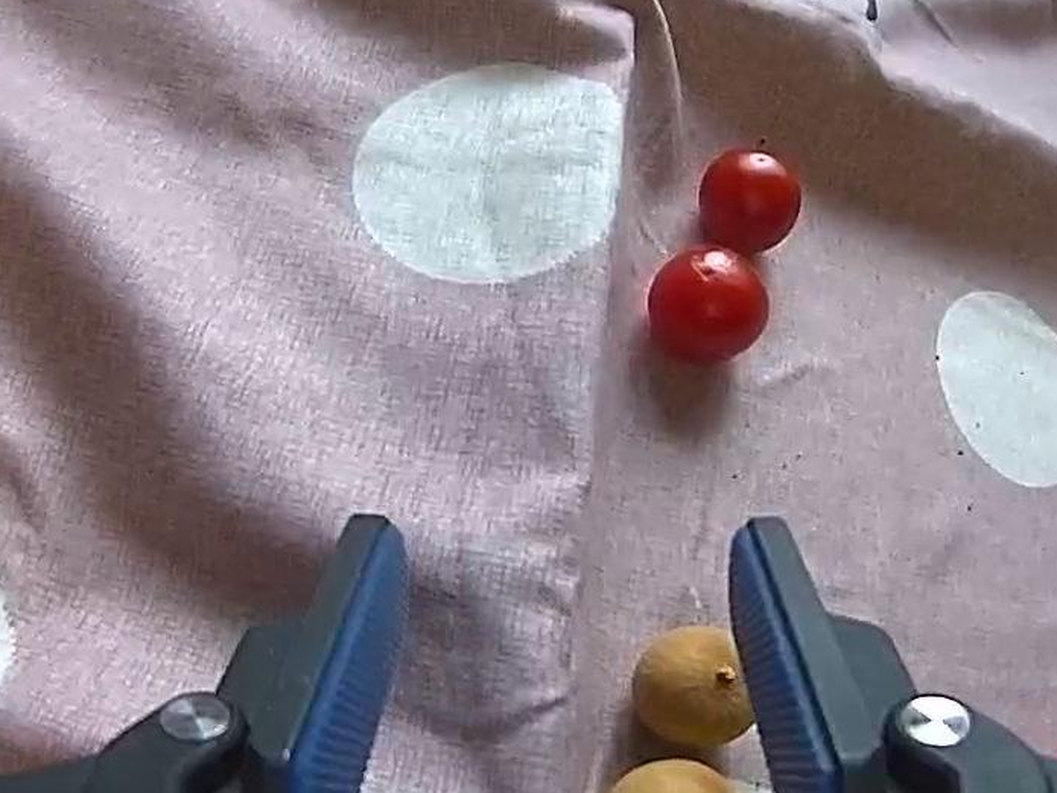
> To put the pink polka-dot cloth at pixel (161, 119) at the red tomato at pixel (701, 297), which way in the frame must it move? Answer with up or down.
Down.
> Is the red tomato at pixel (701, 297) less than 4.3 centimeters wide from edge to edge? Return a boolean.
True
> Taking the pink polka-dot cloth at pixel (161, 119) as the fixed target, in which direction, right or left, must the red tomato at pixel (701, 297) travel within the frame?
Left.
